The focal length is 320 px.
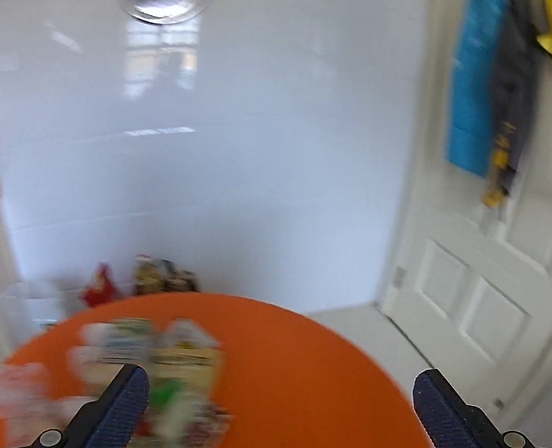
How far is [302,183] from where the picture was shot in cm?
130.7

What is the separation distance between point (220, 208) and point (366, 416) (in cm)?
101.1

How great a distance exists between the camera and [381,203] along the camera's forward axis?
1445 mm

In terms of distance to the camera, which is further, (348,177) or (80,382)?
(348,177)

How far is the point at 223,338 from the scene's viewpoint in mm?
460

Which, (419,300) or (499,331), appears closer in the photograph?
(499,331)

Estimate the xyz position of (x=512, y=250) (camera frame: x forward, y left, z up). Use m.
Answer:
(0.942, -0.850, -0.067)

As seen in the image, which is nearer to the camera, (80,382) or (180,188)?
(80,382)

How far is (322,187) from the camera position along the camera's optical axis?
52.67 inches

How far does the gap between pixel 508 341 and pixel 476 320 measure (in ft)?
0.617

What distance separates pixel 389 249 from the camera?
156.6 centimetres

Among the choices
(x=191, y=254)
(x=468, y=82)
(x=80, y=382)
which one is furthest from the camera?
(x=191, y=254)

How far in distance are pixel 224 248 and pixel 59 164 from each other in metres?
0.749

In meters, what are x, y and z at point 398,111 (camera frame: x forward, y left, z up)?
(1.301, -0.531, 0.508)

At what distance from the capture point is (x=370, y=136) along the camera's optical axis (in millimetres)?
1310

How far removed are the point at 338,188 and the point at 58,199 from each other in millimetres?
1141

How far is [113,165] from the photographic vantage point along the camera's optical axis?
107.1 centimetres

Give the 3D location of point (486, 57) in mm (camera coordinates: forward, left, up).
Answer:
(866, -738, 623)

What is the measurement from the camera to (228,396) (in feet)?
1.211

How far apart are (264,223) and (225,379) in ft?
3.124

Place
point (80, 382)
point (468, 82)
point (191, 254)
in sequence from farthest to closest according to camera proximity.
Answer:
point (191, 254), point (468, 82), point (80, 382)

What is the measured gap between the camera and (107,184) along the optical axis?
1088 millimetres

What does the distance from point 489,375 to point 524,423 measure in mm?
269
